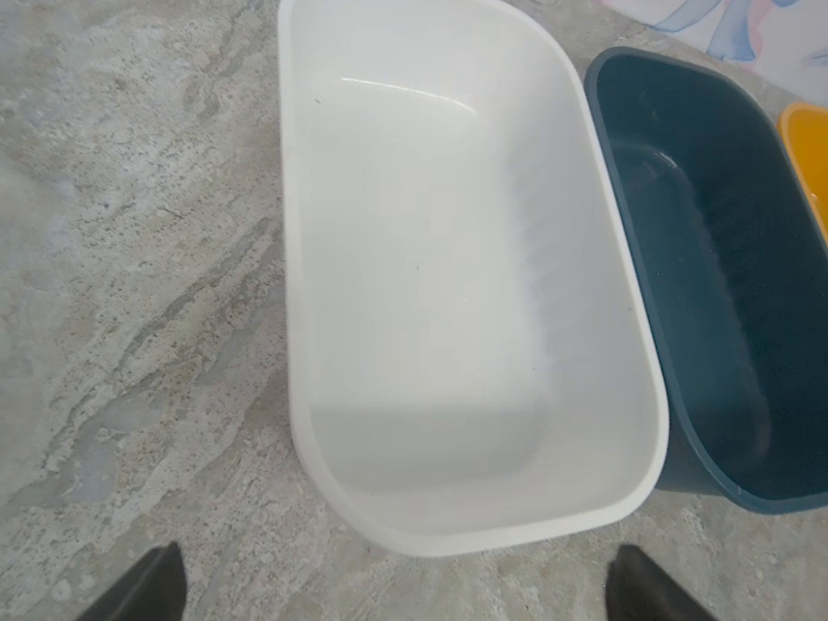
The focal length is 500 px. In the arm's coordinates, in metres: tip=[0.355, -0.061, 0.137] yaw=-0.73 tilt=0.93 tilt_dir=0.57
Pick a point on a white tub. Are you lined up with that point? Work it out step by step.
White tub: pixel (448, 265)
Spot straight below the gripper: (284, 549)
Error right in the picture ≈ 0.077 m
Error up in the picture ≈ 0.130 m
Picture right, in the arm's axes = (cos(yaw), sin(yaw)) = (cos(-0.73), sin(-0.73)) = (0.745, -0.667)
Picture up, in the arm's axes = (-sin(yaw), cos(yaw)) = (0.667, 0.745)
Move = error right × picture right + error up × picture up = 0.077 × (0.745, -0.667) + 0.130 × (0.667, 0.745) = (0.144, 0.045) m
Target = tip + move = (0.355, -0.061) + (0.144, 0.045) = (0.499, -0.016) m
Length of the move = √(0.144² + 0.045²) = 0.151 m
Lined up (within 0.02 m)? 0.151 ≥ 0.02, so no
